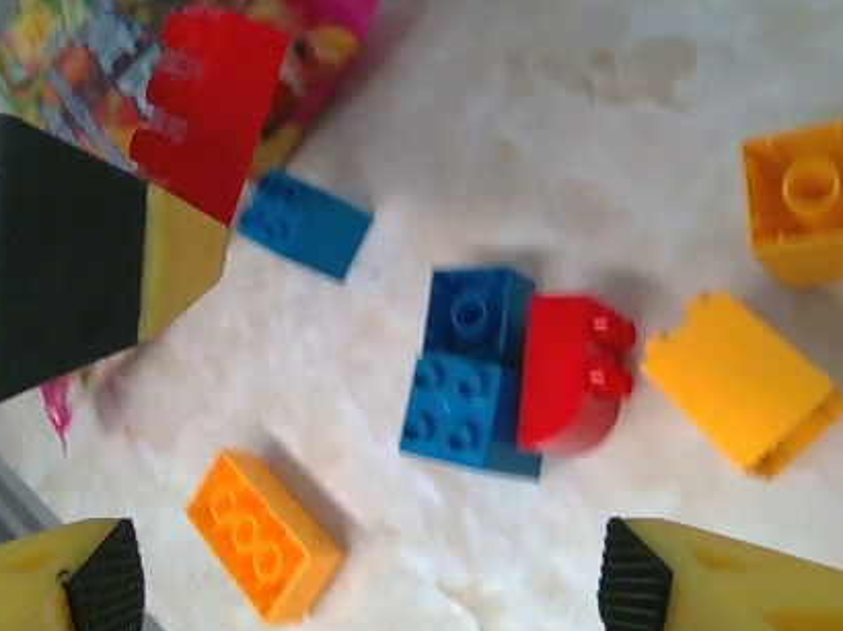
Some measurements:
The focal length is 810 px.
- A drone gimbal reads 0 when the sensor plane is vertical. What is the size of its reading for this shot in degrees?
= 54
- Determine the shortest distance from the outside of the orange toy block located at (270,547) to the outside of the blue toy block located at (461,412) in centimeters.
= 6
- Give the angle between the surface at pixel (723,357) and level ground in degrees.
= 1
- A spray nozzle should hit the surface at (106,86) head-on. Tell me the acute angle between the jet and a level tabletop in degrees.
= 82
